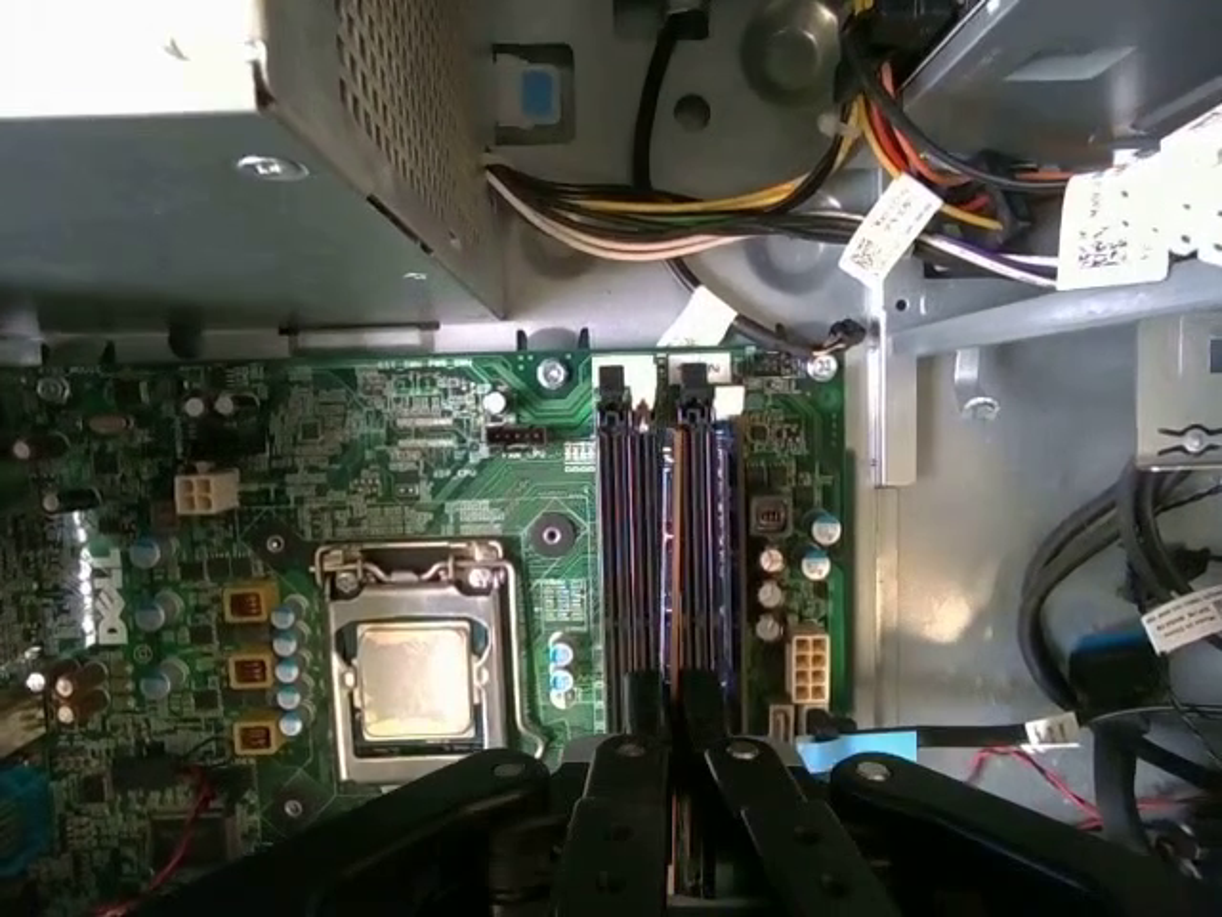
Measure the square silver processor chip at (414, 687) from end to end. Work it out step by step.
Actual span ~ 3.2 cm
Edges: (412, 621), (417, 737)
Span in the image = sqrt((417 - 412)**2 + (737 - 621)**2) = 116 px
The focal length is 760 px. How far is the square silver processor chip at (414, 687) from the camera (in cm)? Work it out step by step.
Distance = focal length * actual span / span in the image = 760 * 3.2 / 116 = 21.0 cm
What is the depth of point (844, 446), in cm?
20.5
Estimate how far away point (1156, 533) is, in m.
0.197
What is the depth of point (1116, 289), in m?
0.111
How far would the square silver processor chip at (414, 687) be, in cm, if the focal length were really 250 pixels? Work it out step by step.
Distance = focal length * actual span / span in the image = 250 * 3.2 / 116 = 6.9 cm
